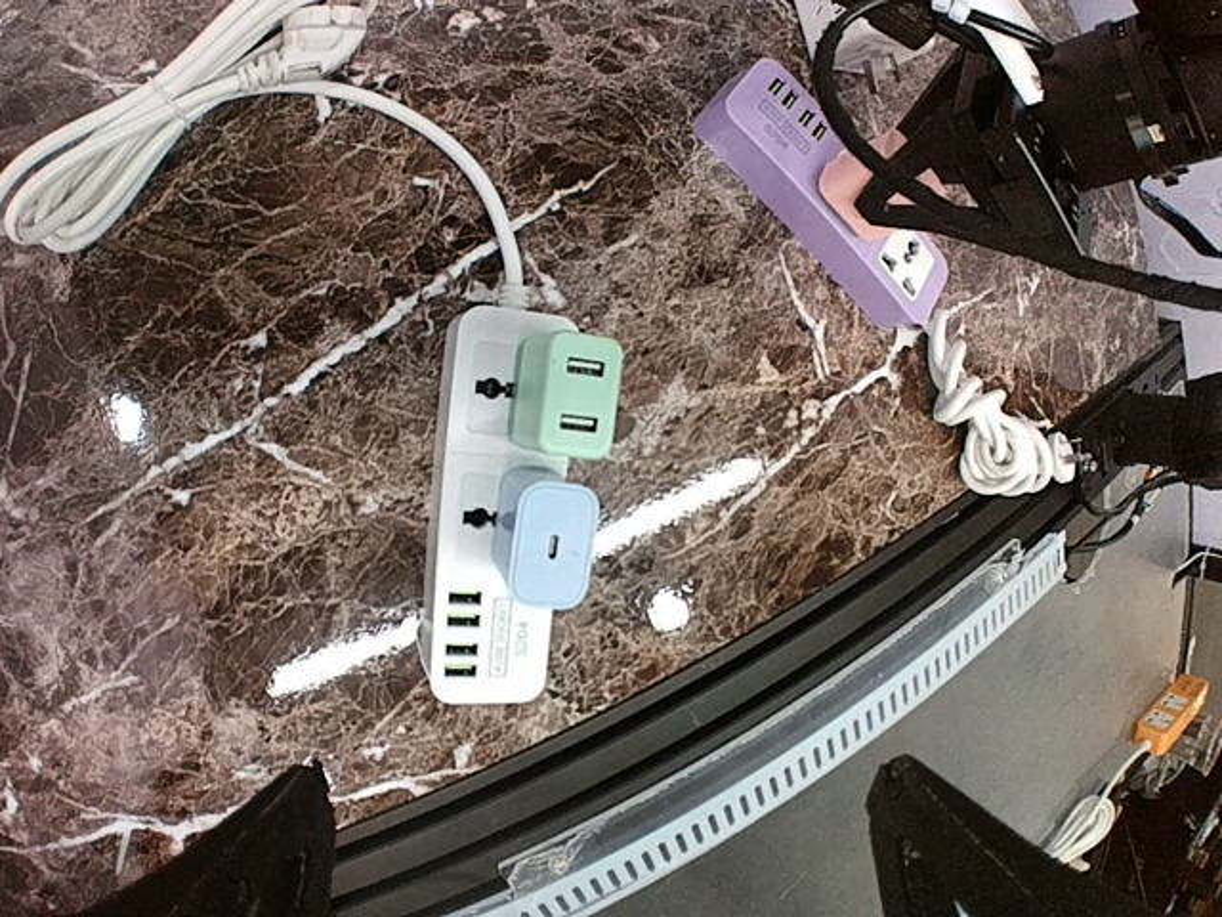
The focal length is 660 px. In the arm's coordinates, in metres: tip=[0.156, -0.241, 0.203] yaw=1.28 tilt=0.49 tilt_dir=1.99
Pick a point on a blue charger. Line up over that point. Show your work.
Blue charger: pixel (545, 514)
Where the gripper would land: (445, 563)
Gap right in the image ≈ 0.027 m
Gap up in the image ≈ 0.025 m
Image right, in the arm's axes = (cos(yaw), sin(yaw)) = (cos(1.28), sin(1.28)) = (0.287, 0.958)
Image up, in the arm's axes = (-sin(yaw), cos(yaw)) = (-0.958, 0.287)
Move = gap right · image right + gap up · image up = 0.027 · (0.287, 0.958) + 0.025 · (-0.958, 0.287) = (-0.016, 0.033) m
New position = tip + move = (0.156, -0.241) + (-0.016, 0.033) = (0.140, -0.208) m
Distance to move = √((-0.016)² + 0.033²) = 0.037 m
Lined up to begin with (within 0.02 m)? 0.037 ≥ 0.02, so no
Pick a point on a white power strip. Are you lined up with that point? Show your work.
White power strip: pixel (485, 644)
Where the gripper would land: (445, 563)
Gap right in the image ≈ 0.013 m
Gap up in the image ≈ -0.035 m
Image right, in the arm's axes = (cos(yaw), sin(yaw)) = (cos(1.28), sin(1.28)) = (0.287, 0.958)
Image up, in the arm's axes = (-sin(yaw), cos(yaw)) = (-0.958, 0.287)
Move = gap right · image right + gap up · image up = 0.013 · (0.287, 0.958) + (-0.035) · (-0.958, 0.287) = (0.037, 0.002) m
New position = tip + move = (0.156, -0.241) + (0.037, 0.002) = (0.193, -0.239) m
Distance to move = √(0.037² + 0.002²) = 0.037 m
Lined up (within 0.02 m)? 0.037 ≥ 0.02, so no
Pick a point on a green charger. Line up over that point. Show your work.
Green charger: pixel (569, 371)
Where the gripper would land: (445, 563)
Gap right in the image ≈ 0.035 m
Gap up in the image ≈ 0.070 m
Image right, in the arm's axes = (cos(yaw), sin(yaw)) = (cos(1.28), sin(1.28)) = (0.287, 0.958)
Image up, in the arm's axes = (-sin(yaw), cos(yaw)) = (-0.958, 0.287)
Move = gap right · image right + gap up · image up = 0.035 · (0.287, 0.958) + 0.070 · (-0.958, 0.287) = (-0.057, 0.054) m
New position = tip + move = (0.156, -0.241) + (-0.057, 0.054) = (0.099, -0.187) m
Distance to move = √((-0.057)² + 0.054²) = 0.079 m
Lined up to begin with (within 0.02 m)? 0.079 ≥ 0.02, so no
